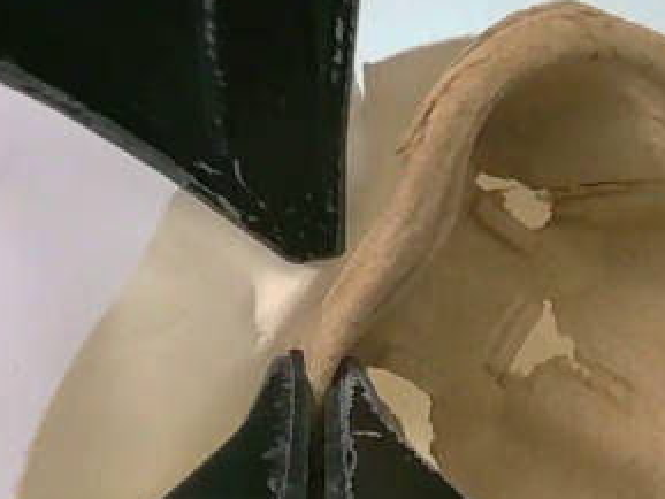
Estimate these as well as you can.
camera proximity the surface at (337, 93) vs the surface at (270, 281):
The surface at (337, 93)
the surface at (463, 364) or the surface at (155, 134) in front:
The surface at (155, 134)
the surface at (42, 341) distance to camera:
66 cm
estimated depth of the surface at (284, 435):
11 cm
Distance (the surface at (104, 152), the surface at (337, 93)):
53 cm
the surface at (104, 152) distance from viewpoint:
67 cm
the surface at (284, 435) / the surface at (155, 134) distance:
8 cm
